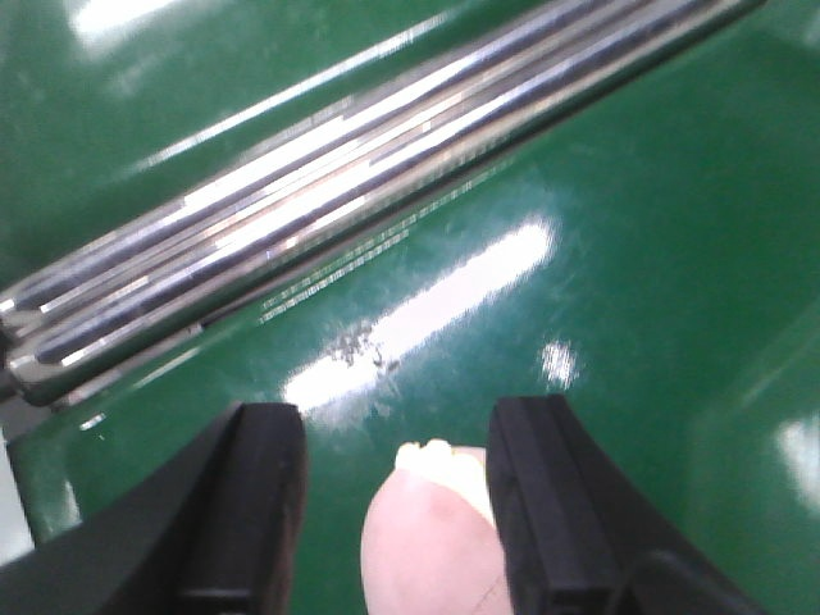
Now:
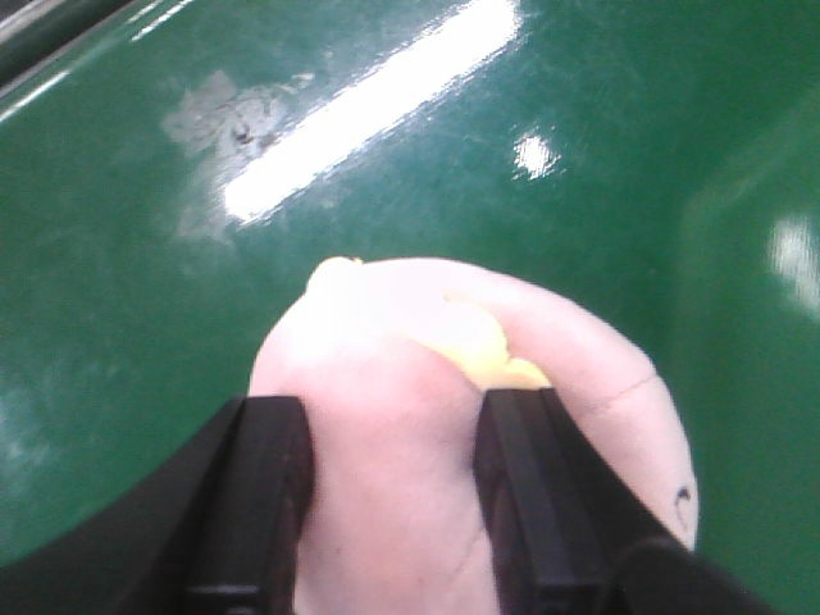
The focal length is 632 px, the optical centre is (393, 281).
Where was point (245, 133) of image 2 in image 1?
[379, 360]
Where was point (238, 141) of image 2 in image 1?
[375, 365]
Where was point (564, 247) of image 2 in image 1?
hidden
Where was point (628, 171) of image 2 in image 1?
[635, 401]
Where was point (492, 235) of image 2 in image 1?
hidden
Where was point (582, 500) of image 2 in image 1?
on the gripper
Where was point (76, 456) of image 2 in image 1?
hidden
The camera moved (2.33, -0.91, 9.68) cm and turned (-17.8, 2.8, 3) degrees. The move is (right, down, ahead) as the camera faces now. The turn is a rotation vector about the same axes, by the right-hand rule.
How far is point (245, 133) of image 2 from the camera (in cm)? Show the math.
In image 1: (379, 360)
Lens distortion: small
With the camera's turn undone = (379, 360) rotated by (17.8, -2.8, -3) degrees = (347, 163)
Shift in x = 347 - 245 = 102 px
Pixels from centre = 347 - 393 = -46 px
Depth = (focal length * move right - pixels from centre * move ahead) / shift = (632 * 2.33 - (-46) * 9.68) / 102 = (1472.56 - (-445.28)) / 102 = 1917.84 / 102 = 18.8 cm
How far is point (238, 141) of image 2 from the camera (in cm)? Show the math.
In image 1: (375, 365)
Lens distortion: small
With the camera's turn undone = (375, 365) rotated by (17.8, -2.8, -3) degrees = (343, 169)
Shift in x = 343 - 238 = 105 px
Pixels from centre = 343 - 393 = -50 px
Depth = (focal length * move right - pixels from centre * move ahead) / shift = (632 * 2.33 - (-50) * 9.68) / 105 = (1472.56 - (-484)) / 105 = 1956.56 / 105 = 18.6 cm
